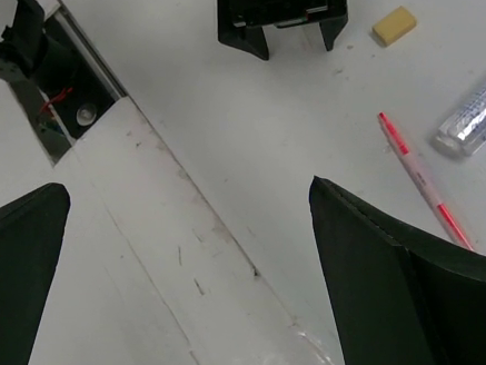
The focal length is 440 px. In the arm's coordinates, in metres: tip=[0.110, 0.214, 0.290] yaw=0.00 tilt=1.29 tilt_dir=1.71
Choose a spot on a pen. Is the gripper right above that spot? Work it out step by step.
Pen: pixel (417, 171)
Going straight down, the gripper lands at: (331, 261)
Offset right in the picture ≈ 0.080 m
Offset up in the picture ≈ 0.067 m
Picture right, in the arm's axes = (cos(yaw), sin(yaw)) = (cos(0.00), sin(0.00)) = (1.000, 0.000)
Picture up, in the arm's axes = (-sin(yaw), cos(yaw)) = (0.000, 1.000)
Move = offset right · picture right + offset up · picture up = 0.080 · (1.000, 0.000) + 0.067 · (0.000, 1.000) = (0.080, 0.067) m
Goal = tip + move = (0.110, 0.214) + (0.080, 0.067) = (0.190, 0.281) m
Distance to move = √(0.080² + 0.067²) = 0.104 m
Lined up (within 0.02 m)? 0.104 ≥ 0.02, so no
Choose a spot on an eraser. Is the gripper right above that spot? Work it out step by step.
Eraser: pixel (399, 21)
Going straight down, the gripper lands at: (331, 261)
Offset right in the picture ≈ 0.090 m
Offset up in the picture ≈ 0.206 m
Picture right, in the arm's axes = (cos(yaw), sin(yaw)) = (cos(0.00), sin(0.00)) = (1.000, 0.000)
Picture up, in the arm's axes = (-sin(yaw), cos(yaw)) = (0.000, 1.000)
Move = offset right · picture right + offset up · picture up = 0.090 · (1.000, 0.000) + 0.206 · (0.000, 1.000) = (0.090, 0.206) m
Goal = tip + move = (0.110, 0.214) + (0.090, 0.206) = (0.200, 0.420) m
Distance to move = √(0.090² + 0.206²) = 0.225 m
Lined up (within 0.02 m)? 0.225 ≥ 0.02, so no
